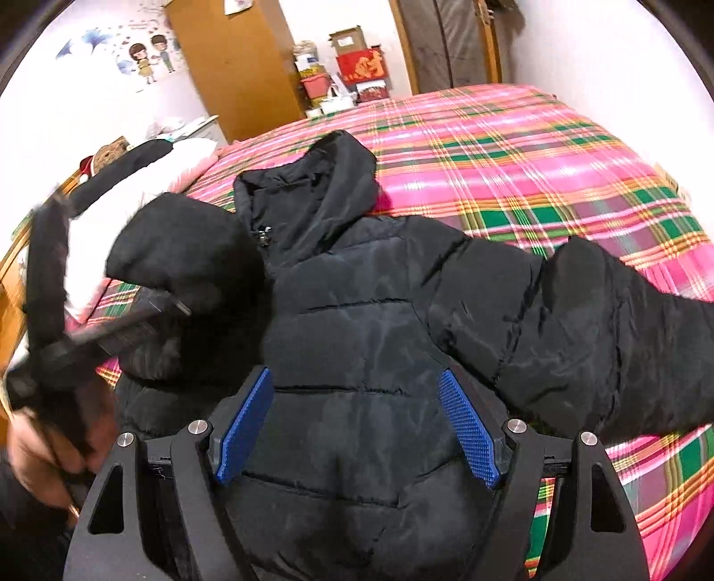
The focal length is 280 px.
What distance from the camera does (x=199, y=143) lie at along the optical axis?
855 mm

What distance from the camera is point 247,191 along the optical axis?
16.51 inches

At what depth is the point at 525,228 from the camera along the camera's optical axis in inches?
10.83

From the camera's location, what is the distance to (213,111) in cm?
170.6

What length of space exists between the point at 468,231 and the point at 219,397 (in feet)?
1.072

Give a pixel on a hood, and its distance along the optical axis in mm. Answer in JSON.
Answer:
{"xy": [321, 192], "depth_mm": 319}

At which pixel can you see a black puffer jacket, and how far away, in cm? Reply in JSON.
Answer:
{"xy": [371, 340], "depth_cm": 21.8}

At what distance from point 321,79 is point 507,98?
186.4cm

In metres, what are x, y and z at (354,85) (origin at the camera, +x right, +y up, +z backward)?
(0.001, 1.856, -1.849)

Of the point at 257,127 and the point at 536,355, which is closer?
the point at 536,355

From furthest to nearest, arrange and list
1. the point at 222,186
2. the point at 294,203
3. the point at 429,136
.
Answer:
1. the point at 222,186
2. the point at 429,136
3. the point at 294,203

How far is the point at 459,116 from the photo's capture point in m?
0.553

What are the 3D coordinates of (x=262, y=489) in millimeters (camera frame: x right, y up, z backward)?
(-68, -141, -157)

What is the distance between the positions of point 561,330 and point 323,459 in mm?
188

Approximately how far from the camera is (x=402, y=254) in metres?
0.256

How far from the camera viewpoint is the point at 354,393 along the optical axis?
0.194 m

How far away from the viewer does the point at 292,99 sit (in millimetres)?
1712

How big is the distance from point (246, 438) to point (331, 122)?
3.214ft

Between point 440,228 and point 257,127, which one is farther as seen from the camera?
point 257,127

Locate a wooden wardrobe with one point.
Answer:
[237, 58]
